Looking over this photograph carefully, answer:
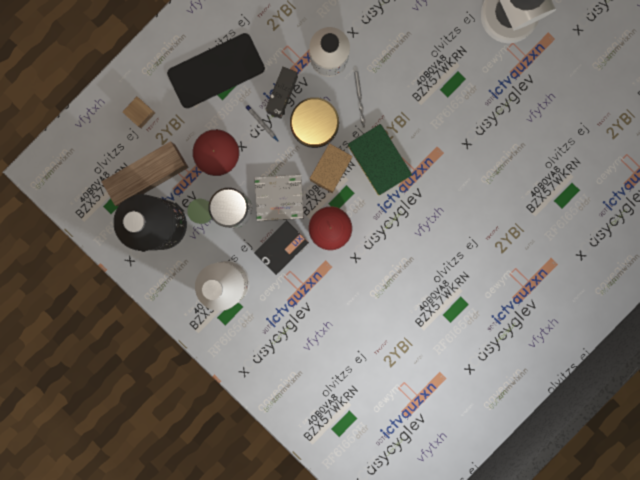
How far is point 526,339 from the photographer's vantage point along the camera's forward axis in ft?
6.73

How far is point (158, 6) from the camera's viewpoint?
9.736 feet

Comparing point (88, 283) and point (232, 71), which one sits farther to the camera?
point (88, 283)

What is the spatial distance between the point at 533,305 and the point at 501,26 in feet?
1.59

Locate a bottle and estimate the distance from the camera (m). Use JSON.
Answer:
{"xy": [329, 51], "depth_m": 1.894}

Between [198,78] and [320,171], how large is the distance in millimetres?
281

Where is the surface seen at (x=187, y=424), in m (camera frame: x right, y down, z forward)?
(-0.334, 0.465, 2.967)

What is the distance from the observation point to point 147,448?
9.733 ft

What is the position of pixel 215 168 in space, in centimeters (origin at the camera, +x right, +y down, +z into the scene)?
(-17.6, -12.1, 198.9)

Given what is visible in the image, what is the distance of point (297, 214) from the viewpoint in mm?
2029

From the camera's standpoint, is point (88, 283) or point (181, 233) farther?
point (88, 283)

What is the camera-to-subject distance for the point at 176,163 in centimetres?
198.5

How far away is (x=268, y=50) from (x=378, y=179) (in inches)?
11.68

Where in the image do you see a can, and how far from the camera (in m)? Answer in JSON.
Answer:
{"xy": [314, 122], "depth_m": 2.018}

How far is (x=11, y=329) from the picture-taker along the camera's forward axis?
2.97m

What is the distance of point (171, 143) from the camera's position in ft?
6.51

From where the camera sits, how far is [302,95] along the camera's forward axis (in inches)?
80.81

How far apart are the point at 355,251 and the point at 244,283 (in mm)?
237

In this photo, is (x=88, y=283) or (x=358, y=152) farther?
(x=88, y=283)
